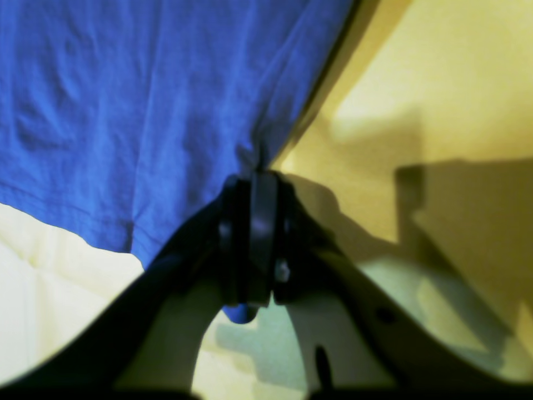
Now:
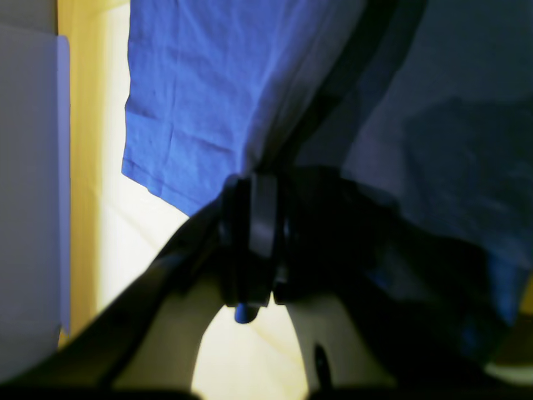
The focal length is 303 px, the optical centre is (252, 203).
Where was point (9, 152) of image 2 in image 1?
out of view
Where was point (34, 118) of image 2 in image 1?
out of view
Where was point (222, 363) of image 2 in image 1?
hidden
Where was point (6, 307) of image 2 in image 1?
out of view
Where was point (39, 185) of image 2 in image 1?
out of view
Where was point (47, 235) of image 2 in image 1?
out of view
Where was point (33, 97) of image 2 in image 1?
out of view
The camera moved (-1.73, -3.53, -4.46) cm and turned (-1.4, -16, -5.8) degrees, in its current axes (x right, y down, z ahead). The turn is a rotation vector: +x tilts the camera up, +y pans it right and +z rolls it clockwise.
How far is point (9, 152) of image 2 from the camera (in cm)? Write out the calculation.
Match in image 1: out of view, so can't triangulate
Estimated depth ≈ 40.9 cm
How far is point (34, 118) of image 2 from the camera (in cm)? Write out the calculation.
Match in image 1: out of view, so can't triangulate
Estimated depth ≈ 40.9 cm
